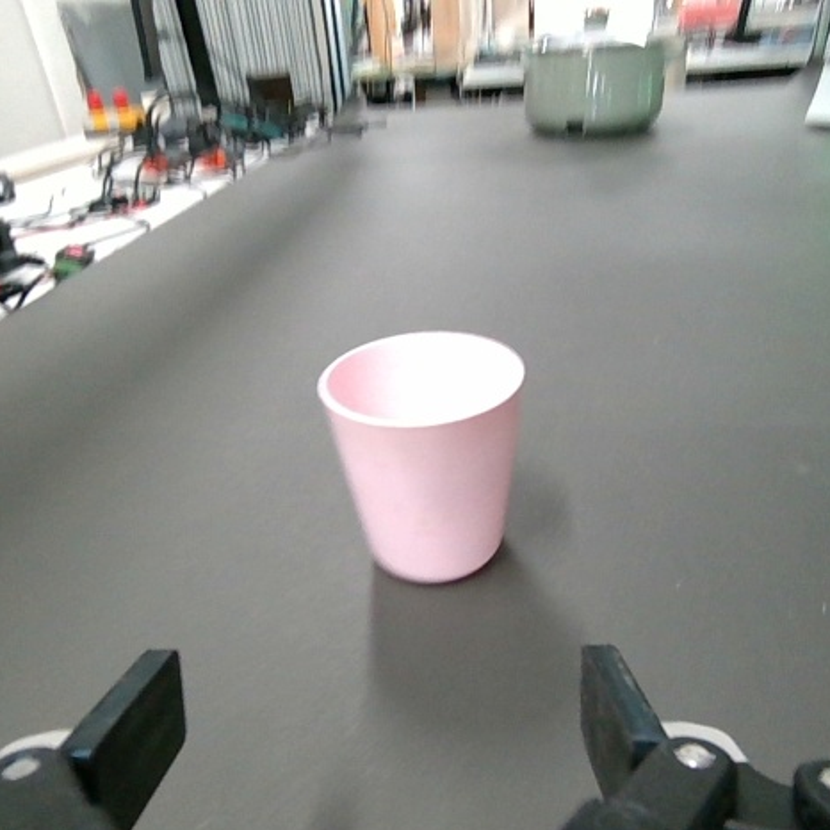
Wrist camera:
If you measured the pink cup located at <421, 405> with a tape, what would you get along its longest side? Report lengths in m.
About 0.101 m.
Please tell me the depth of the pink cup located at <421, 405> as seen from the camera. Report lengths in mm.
Close to 295 mm.
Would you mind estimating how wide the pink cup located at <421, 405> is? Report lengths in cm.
Looks like 6.6 cm.
